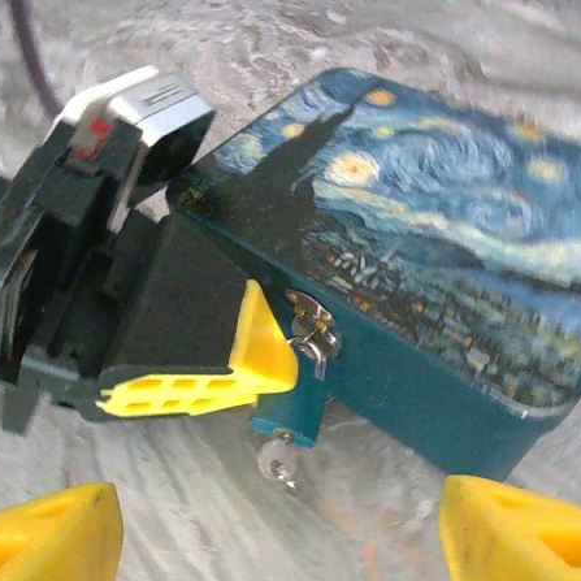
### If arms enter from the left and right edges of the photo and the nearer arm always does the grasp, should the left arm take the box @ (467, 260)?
no

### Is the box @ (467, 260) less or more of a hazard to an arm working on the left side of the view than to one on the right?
less

